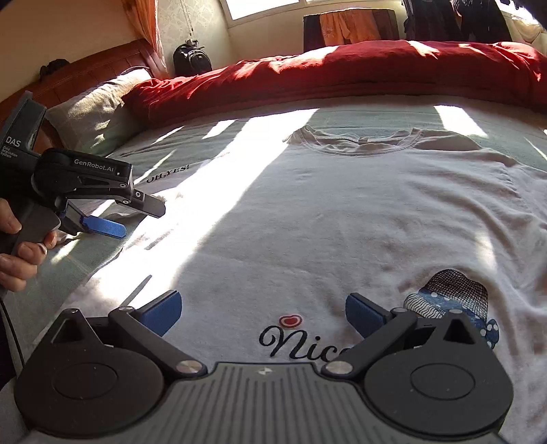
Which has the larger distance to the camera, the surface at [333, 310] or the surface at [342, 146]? The surface at [342, 146].
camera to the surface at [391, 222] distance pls 19.4 cm.
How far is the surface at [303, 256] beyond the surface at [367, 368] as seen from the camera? 13.9 cm.
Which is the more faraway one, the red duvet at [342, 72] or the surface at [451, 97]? The red duvet at [342, 72].
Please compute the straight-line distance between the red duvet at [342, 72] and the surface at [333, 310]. 64.1 cm.
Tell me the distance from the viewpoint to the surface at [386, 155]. 28.3 cm.
